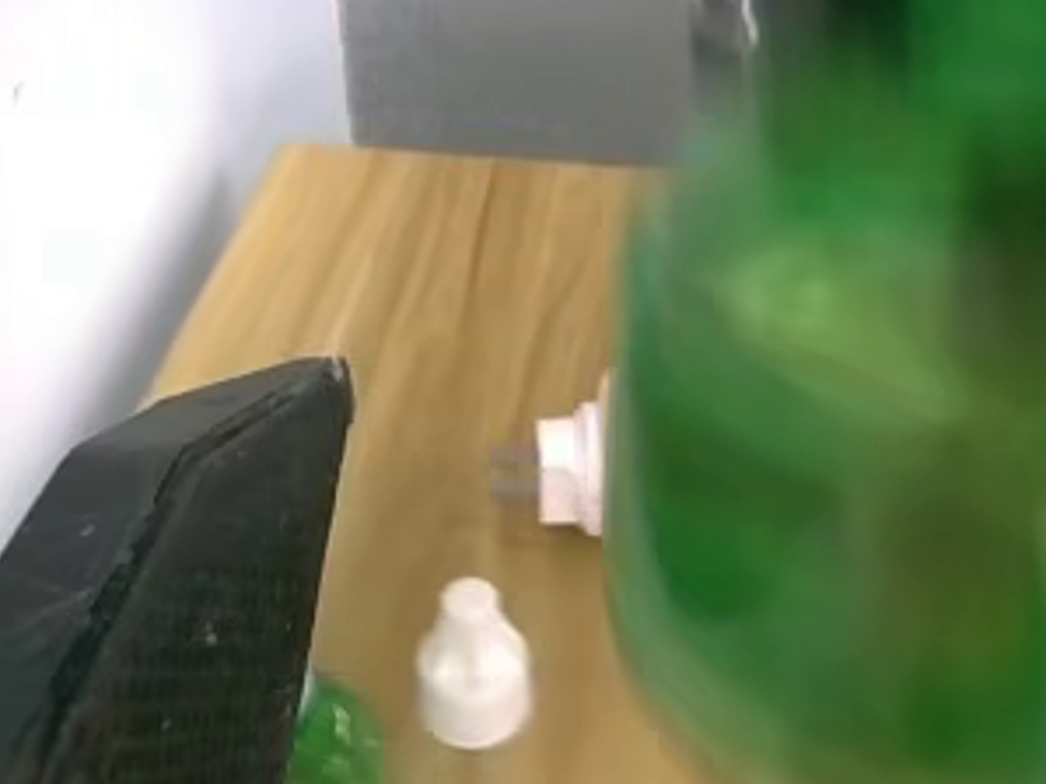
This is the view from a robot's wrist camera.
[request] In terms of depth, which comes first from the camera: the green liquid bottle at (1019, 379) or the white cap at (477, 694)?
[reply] That would be the green liquid bottle.
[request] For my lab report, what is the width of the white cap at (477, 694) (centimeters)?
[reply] Maybe 2.6 centimeters.
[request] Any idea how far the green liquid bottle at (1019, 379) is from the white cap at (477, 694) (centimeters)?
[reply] 28.6 centimeters
